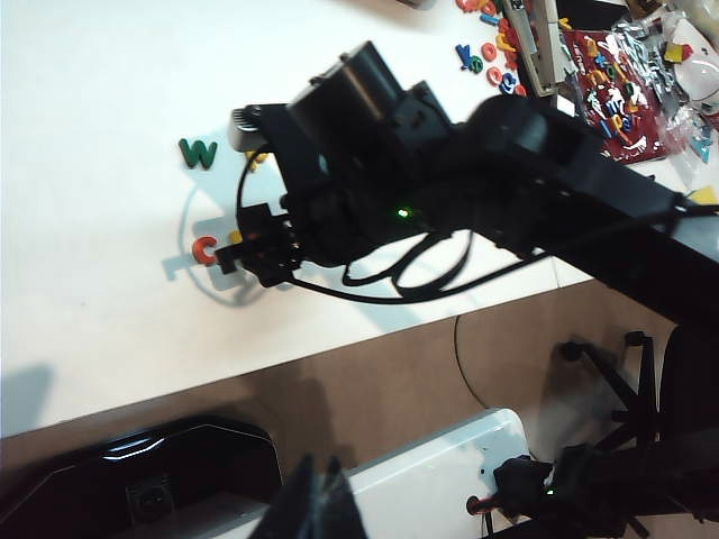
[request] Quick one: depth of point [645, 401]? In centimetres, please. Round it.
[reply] 180 centimetres
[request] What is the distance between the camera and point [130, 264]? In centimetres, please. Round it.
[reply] 41 centimetres
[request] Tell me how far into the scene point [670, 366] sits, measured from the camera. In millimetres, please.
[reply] 1438 millimetres
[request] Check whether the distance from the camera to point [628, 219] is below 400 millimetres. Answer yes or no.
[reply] Yes
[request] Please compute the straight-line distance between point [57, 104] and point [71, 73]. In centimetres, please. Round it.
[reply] 3 centimetres
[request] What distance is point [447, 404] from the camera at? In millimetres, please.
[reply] 1559 millimetres
